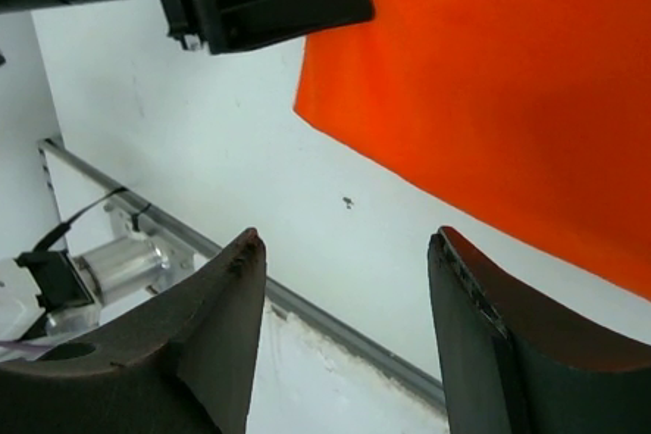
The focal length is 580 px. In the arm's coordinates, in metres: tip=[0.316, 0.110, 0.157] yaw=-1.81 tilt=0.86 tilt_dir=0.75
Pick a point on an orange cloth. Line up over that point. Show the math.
Orange cloth: pixel (582, 63)
Where the gripper would land: (574, 109)
Error right in the picture ≈ 0.001 m
Error up in the picture ≈ 0.020 m
Picture right, in the arm's axes = (cos(yaw), sin(yaw)) = (cos(-1.81), sin(-1.81)) = (-0.237, -0.972)
Picture up, in the arm's axes = (-sin(yaw), cos(yaw)) = (0.972, -0.237)
Move = error right × picture right + error up × picture up = 0.001 × (-0.237, -0.972) + 0.020 × (0.972, -0.237) = (0.019, -0.006) m
Goal = tip + move = (0.316, 0.110) + (0.019, -0.006) = (0.335, 0.104) m
Length of the move = √(0.019² + (-0.006)²) = 0.01992 m
Lined up before the move (within 0.02 m)? 0.01992 < 0.02, so yes
